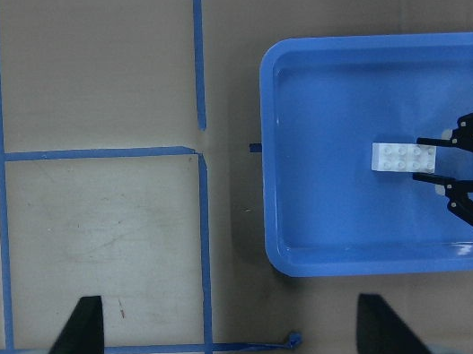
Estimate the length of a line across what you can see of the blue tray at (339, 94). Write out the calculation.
Physical span ~ 26.5 cm
Opposite edges: (371, 35), (378, 272)
Span in pixels = sqrt((378 - 371)**2 + (272 - 35)**2) = 237 px
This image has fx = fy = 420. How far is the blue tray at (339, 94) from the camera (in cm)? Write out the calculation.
Depth = focal length * physical span / span in pixels = 420 * 26.5 / 237 = 47.0 cm
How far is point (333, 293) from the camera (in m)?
0.499
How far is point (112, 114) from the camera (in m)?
0.494
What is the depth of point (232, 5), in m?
0.489
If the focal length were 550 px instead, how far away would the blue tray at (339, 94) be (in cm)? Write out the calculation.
Depth = focal length * physical span / span in pixels = 550 * 26.5 / 237 = 61.5 cm
